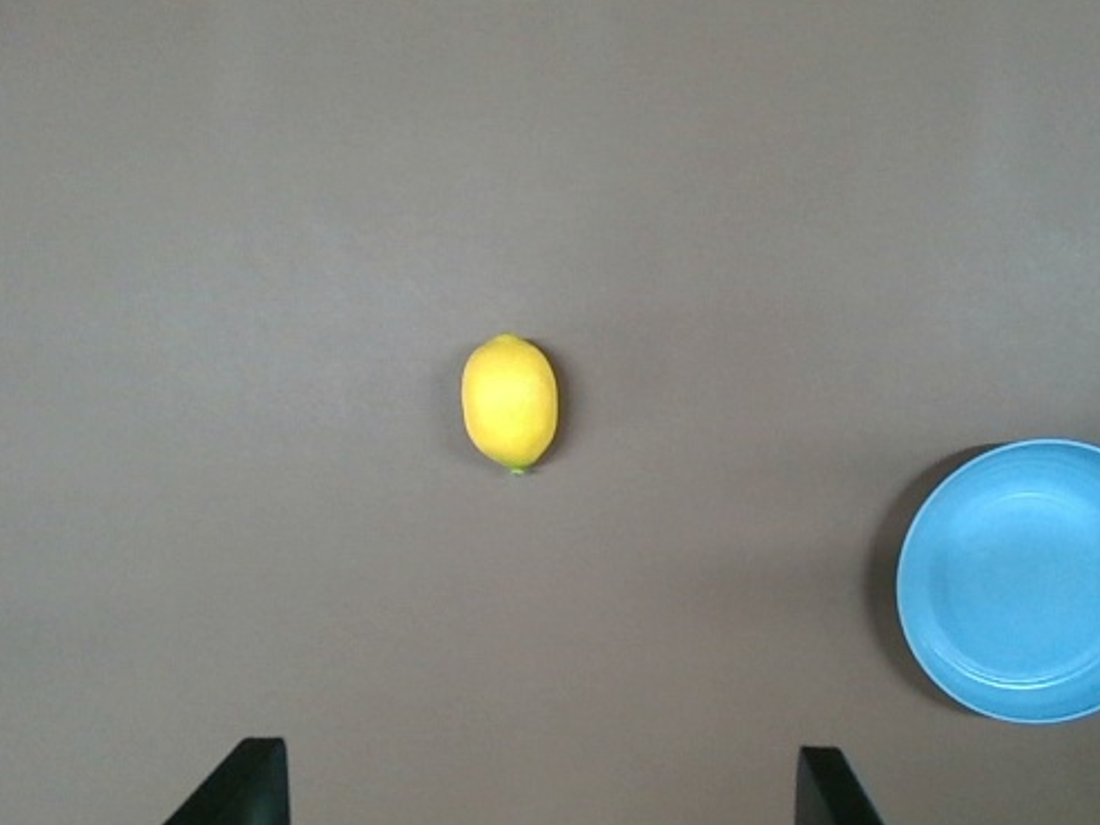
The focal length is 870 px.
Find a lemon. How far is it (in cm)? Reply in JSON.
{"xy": [509, 384], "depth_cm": 55.4}
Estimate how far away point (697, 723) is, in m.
0.631
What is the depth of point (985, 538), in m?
0.606
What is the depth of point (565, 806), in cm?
63.9
